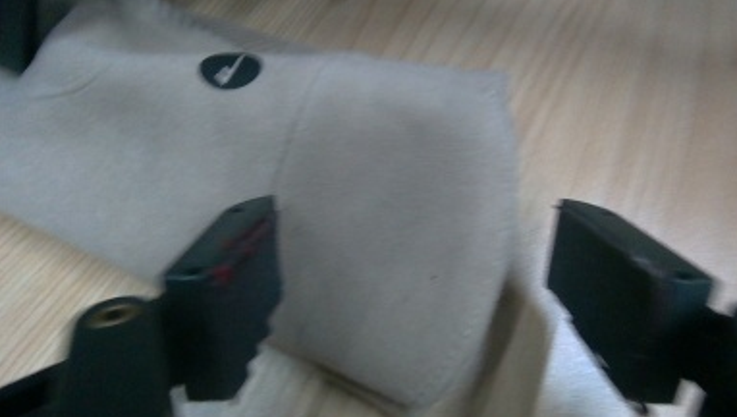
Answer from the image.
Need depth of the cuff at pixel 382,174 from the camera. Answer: 10.1cm.
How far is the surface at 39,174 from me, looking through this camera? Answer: 11.8cm.
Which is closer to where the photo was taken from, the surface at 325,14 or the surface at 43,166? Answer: The surface at 43,166.
